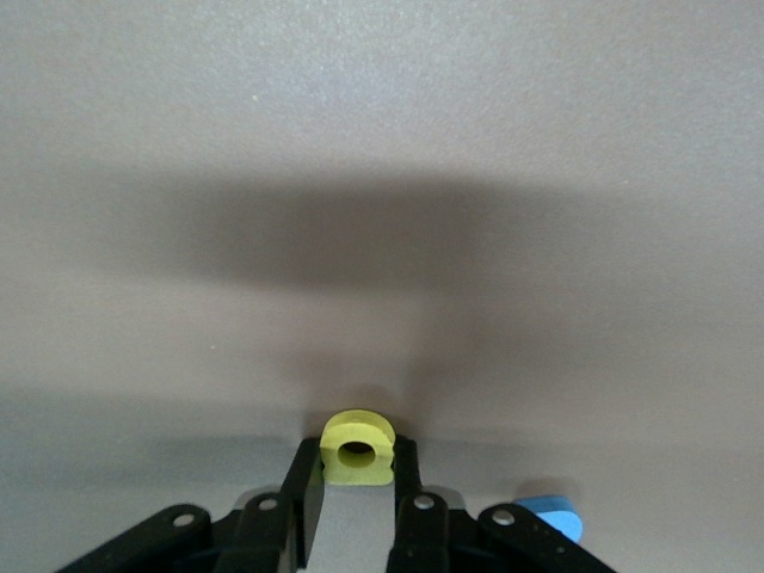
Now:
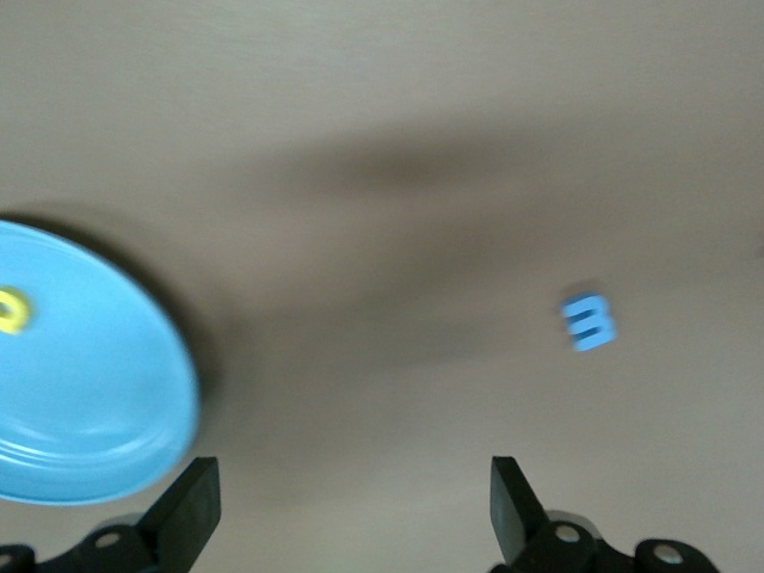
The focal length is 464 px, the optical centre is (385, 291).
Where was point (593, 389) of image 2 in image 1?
out of view
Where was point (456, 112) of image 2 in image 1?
[437, 133]
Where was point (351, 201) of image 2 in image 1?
[197, 226]
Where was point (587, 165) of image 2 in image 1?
[625, 302]
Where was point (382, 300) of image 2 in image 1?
[211, 416]
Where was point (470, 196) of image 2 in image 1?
[417, 289]
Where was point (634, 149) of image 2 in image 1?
[704, 301]
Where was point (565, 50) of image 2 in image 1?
[656, 94]
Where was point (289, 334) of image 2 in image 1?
[20, 426]
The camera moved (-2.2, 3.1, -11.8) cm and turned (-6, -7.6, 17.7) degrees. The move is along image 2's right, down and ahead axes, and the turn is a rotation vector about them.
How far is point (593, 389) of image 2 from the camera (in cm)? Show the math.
Match in image 1: out of view, so can't triangulate
Depth ≈ 31.0 cm
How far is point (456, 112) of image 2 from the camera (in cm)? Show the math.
Match in image 1: (437, 133)
Lens distortion: small
Corrected for the turn = (437, 133) rotated by (6, 7.6, -17.7) degrees = (441, 55)
Shift in y = 55 − 112 = -57 px
Pixels from centre = 55 − 291 = -236 px
Depth = (focal length × move down − pixels from centre × move ahead) / shift = (464 × 3.1 − (-236) × (-11.8)) / (-57) = (1438.4 − 2784.8) / (-57) = -1346.4 / (-57) = 23.6 cm
